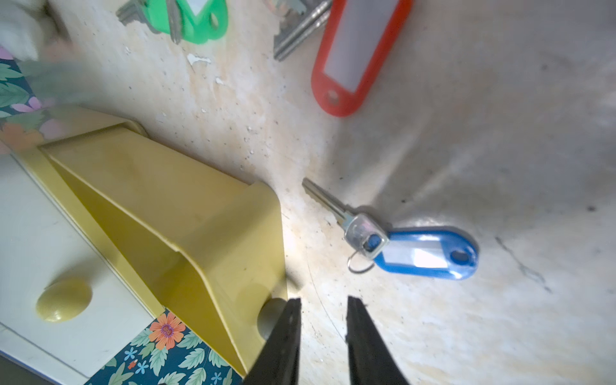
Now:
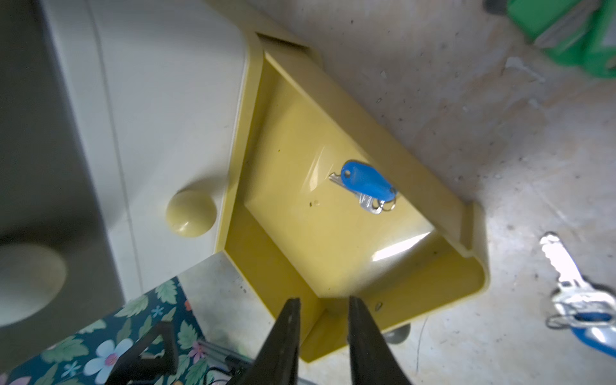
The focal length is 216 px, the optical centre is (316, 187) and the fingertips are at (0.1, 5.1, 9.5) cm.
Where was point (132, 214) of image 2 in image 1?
[6, 322]
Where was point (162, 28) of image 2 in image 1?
out of view
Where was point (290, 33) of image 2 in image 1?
[115, 117]
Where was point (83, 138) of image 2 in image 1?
out of view
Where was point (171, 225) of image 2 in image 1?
[44, 318]
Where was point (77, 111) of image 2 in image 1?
out of view
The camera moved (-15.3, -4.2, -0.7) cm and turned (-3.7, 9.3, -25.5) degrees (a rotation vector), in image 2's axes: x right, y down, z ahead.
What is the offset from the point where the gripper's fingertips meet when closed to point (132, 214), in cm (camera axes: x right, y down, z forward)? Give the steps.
Same point in image 1: (6, 322)
Lens distortion: small
Corrected for the turn = (6, 322) rotated by (3.7, -9.3, 25.5) degrees = (-166, 147)
Shift in x = -166 - 132 = -298 px
Pixels from centre = -166 - 316 = -482 px
Depth = (focal length · move right - pixels from centre · move ahead) / shift = (216 · (-15.3) - (-482) · (-0.7)) / (-298) = (-3304.8 - 337.4) / (-298) = -3642.2 / (-298) = 12.2 cm
Right of the camera ≈ -10.5 cm
Down from the camera ≈ 1.4 cm
Offset = (right, down, depth) - fingertips = (-10.5, 1.4, 12.2) - (0.1, 5.1, 9.5) = (-10.6, -3.7, 2.7) cm
If I closed now, would that point be between the fingertips? no
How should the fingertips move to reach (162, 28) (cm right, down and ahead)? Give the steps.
Same point in image 1: out of view, so can't triangulate
Depth ≈ 8.7 cm
Right of the camera ≈ -6.3 cm
Down from the camera ≈ -6.0 cm
Offset = (right, down, depth) - fingertips = (-6.3, -6.0, 8.7) - (0.1, 5.1, 9.5) = (-6.4, -11.1, -0.8) cm
If I closed now, would that point be between the fingertips? no
